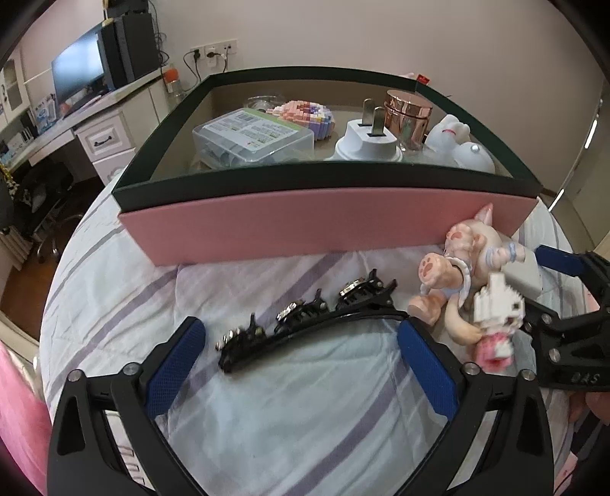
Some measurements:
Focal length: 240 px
viewer distance to pixel [379, 309]: 10.8 centimetres.
measured depth of pixel [386, 126]: 18.7 centimetres.
proximity winner pixel [415, 146] vs pixel [212, 324]: Pixel [212, 324].
3D distance between pixel [259, 292] and pixel [212, 324]: 2.9 centimetres.
depth to pixel [259, 292]: 11.8 centimetres.
pixel [392, 158] distance from viewpoint: 10.9 centimetres.
depth of pixel [279, 304]: 11.4 centimetres.
